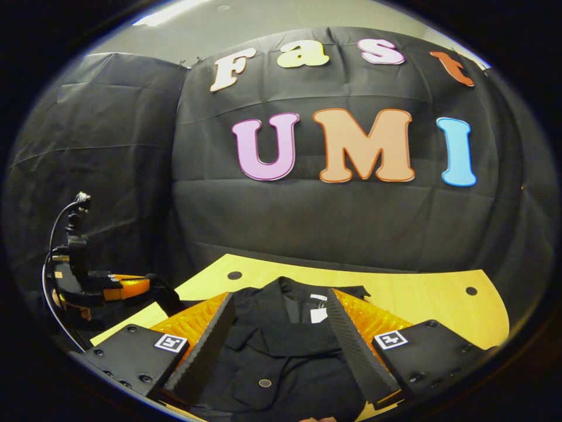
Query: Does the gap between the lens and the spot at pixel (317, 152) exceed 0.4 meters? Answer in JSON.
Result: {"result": true}
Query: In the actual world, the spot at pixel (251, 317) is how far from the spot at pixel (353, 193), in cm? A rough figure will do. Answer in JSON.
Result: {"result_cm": 54}
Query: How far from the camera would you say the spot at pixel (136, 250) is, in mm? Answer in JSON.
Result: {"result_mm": 703}
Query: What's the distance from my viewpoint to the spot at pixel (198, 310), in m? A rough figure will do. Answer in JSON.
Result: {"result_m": 0.10}
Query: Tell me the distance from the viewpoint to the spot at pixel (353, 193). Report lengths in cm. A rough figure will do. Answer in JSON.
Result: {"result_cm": 63}
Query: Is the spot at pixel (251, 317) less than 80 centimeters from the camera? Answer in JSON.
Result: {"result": true}
